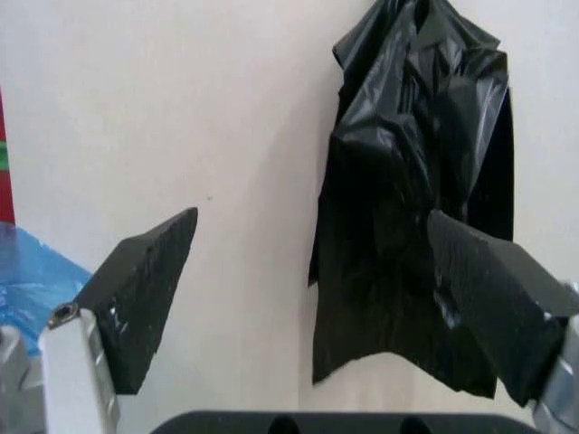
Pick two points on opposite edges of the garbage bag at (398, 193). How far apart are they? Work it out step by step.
Real size ≈ 27.2 cm
Edge pixels: (323, 185), (512, 205)
Size in pixels = √((512 - 323)² + (205 - 185)²) = 190 px
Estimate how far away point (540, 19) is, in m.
0.49
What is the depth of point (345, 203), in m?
0.42
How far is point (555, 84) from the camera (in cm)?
51.5
